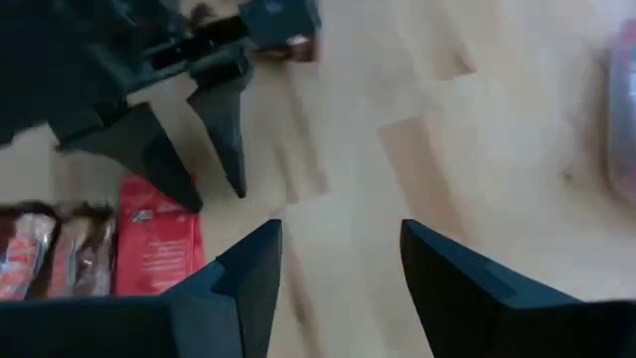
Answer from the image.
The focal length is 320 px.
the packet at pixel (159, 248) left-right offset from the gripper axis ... 0.11 m left
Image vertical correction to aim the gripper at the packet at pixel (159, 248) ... Down
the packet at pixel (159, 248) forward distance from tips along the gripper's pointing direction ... 0.07 m
